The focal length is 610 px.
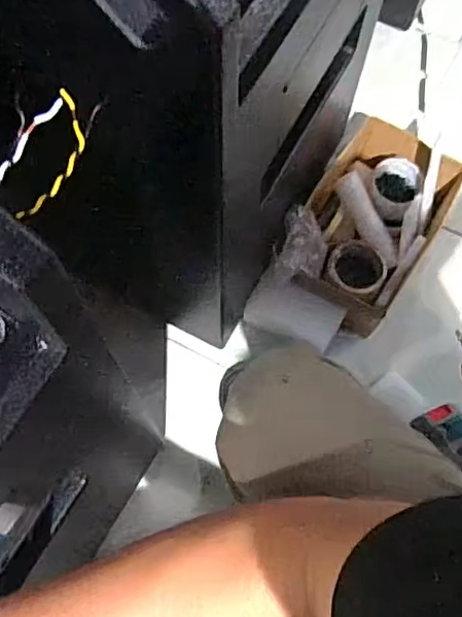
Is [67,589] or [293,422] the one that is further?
[293,422]

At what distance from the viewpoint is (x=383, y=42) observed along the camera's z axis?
47.12 inches

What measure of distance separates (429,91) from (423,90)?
0.039ft

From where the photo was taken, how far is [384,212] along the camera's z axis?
0.973 metres

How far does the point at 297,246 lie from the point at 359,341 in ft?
0.678

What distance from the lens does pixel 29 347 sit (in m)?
0.385

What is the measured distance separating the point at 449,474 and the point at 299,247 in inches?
18.88

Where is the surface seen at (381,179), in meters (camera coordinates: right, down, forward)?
(0.252, -0.214, 1.009)

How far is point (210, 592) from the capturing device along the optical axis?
0.305 metres

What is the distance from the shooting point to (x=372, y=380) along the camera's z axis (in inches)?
37.81

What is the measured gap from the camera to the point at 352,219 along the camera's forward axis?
95.2 cm

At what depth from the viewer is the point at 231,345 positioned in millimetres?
973

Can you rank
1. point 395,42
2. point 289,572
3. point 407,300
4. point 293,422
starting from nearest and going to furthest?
point 289,572
point 293,422
point 407,300
point 395,42

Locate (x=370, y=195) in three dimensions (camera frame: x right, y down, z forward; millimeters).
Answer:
(223, -180, 962)

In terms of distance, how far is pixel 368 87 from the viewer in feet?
3.810

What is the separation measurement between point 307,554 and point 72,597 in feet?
0.408

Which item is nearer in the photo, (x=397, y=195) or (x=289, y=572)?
(x=289, y=572)

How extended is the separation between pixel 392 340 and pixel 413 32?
653 mm

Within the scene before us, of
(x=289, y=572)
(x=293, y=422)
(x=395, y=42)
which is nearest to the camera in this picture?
(x=289, y=572)

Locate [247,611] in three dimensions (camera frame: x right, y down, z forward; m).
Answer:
(0.008, 0.150, 0.300)

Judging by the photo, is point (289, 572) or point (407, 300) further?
point (407, 300)

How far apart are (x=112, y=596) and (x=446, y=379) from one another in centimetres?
77.3

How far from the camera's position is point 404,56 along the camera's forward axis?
1.188 m
